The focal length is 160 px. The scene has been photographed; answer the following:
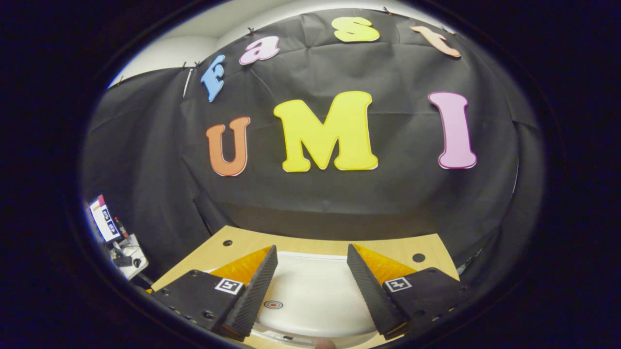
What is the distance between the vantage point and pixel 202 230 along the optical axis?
2.823 ft

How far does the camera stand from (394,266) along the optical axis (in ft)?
0.280

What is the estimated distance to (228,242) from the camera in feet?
2.146

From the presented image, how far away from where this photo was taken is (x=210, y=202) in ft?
2.618

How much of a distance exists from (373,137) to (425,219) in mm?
407

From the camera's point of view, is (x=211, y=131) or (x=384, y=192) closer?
(x=384, y=192)

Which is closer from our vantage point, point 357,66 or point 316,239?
point 357,66

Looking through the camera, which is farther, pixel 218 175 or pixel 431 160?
pixel 218 175

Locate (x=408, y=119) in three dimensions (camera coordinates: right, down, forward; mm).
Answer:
(298, -214, 379)

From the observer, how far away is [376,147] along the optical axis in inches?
17.55

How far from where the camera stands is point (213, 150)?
675mm

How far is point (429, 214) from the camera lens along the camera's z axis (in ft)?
1.467

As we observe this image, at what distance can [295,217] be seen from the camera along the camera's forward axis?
2.087 feet

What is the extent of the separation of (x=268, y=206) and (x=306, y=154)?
12.46 inches

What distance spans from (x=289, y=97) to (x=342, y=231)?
0.627m

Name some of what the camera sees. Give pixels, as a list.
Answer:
- bin lid (315, 295)

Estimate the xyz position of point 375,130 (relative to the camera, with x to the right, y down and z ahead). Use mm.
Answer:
(195, -178, 429)

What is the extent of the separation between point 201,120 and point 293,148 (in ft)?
2.090
